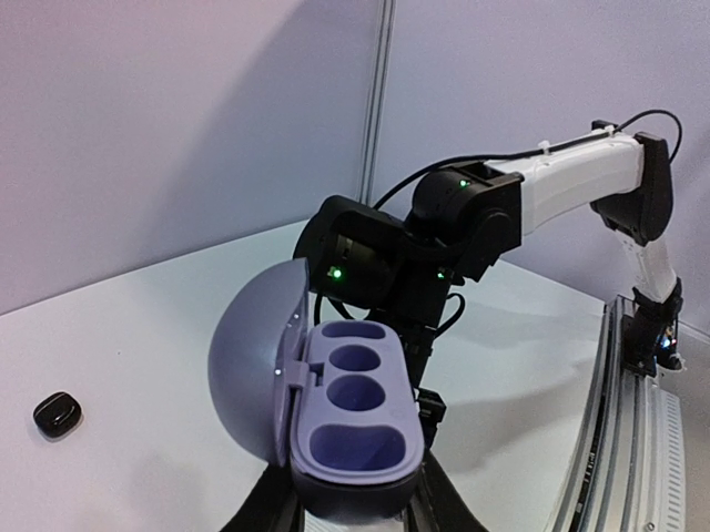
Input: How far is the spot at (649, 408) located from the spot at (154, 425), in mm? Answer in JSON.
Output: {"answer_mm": 633}
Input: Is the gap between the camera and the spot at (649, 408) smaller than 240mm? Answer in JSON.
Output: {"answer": false}
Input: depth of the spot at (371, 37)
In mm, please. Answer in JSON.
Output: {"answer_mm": 871}
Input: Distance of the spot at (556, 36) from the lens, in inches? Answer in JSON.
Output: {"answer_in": 25.5}
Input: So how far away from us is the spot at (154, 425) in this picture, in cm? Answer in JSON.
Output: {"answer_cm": 32.4}
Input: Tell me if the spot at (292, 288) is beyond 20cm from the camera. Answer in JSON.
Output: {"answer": false}
